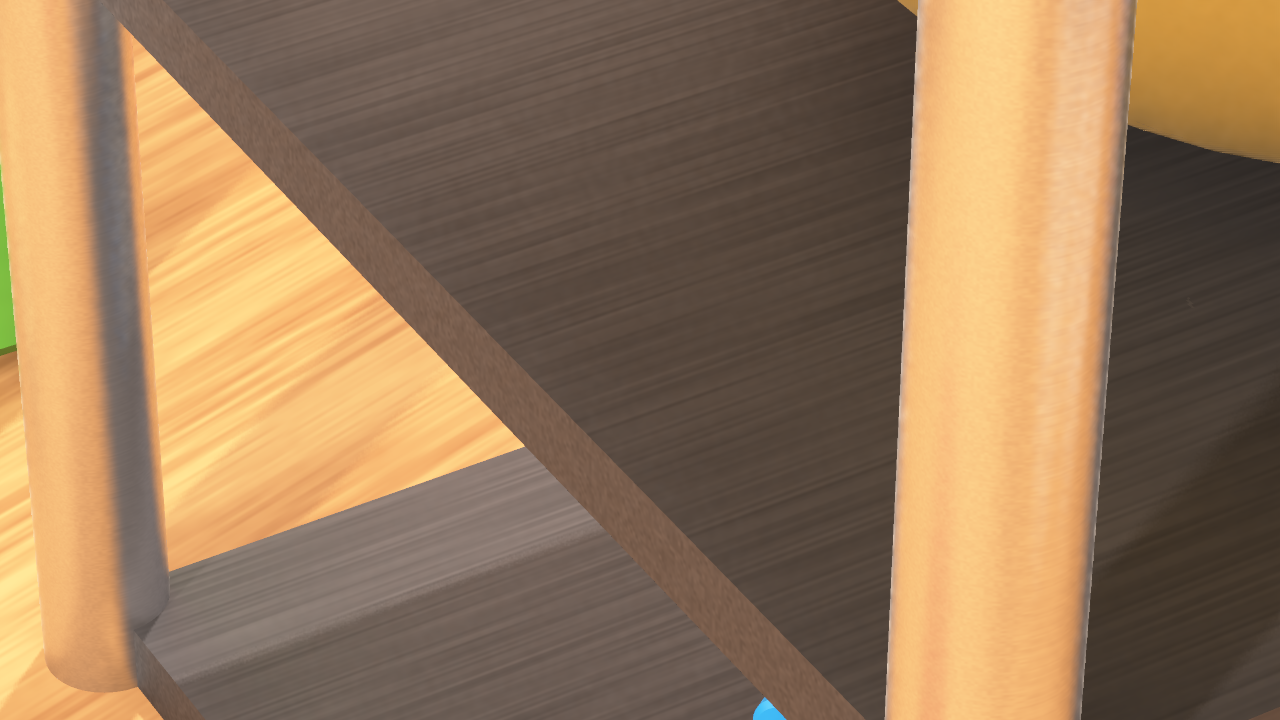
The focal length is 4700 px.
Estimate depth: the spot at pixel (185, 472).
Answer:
Around 80.0 centimetres.
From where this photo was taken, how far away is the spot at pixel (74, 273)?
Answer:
Around 70.4 centimetres.
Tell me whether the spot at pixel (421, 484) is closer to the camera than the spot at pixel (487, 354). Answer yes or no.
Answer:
No.
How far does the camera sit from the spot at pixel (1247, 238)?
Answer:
Around 60.5 centimetres.
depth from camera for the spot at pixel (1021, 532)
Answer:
Around 47.5 centimetres.
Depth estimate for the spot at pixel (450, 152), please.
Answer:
Around 62.0 centimetres.
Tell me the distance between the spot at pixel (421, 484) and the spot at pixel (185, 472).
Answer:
Around 4.7 centimetres.
